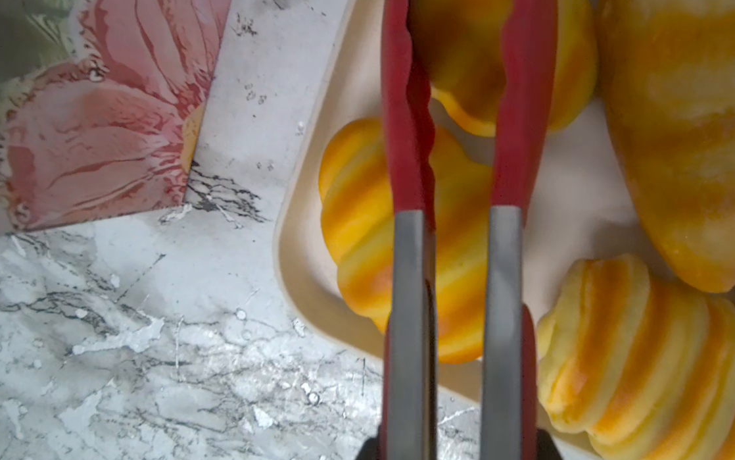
Along the camera's viewing axis, the cream tray seen at (293,255) is 192 millimetres out.
The nearer to the camera, of point (297,296) and the bread seen at (724,56), is the bread seen at (724,56).
The depth of point (229,39) is 190 millimetres.
